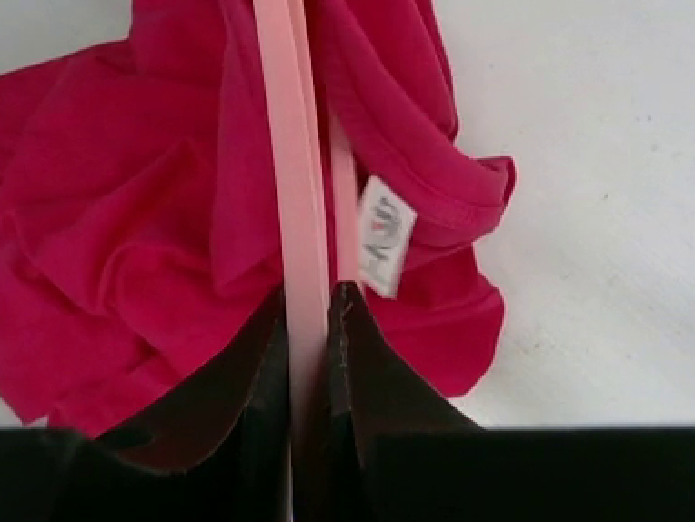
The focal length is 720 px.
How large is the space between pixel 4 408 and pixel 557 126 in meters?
0.324

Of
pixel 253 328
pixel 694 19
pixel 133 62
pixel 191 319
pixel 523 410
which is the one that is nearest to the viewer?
pixel 253 328

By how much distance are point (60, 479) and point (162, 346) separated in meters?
0.300

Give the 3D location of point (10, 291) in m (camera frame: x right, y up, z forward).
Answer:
(-0.157, -0.014, 0.333)

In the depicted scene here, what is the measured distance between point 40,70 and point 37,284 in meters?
0.138

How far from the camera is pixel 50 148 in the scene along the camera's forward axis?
1.213 ft

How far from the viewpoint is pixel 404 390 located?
9.0cm

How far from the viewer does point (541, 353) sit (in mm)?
363

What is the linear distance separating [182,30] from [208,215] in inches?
4.32

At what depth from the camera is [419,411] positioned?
8.3 centimetres

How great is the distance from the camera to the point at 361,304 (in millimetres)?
128

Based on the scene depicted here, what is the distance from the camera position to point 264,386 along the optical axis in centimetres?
9.2

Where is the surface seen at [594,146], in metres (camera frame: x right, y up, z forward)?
(0.139, 0.065, 0.401)

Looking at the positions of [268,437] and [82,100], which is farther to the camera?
[82,100]

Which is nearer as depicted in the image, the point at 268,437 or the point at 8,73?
the point at 268,437

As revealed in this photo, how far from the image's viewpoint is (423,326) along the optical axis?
35.1cm

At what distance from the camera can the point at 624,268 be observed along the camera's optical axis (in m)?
0.379
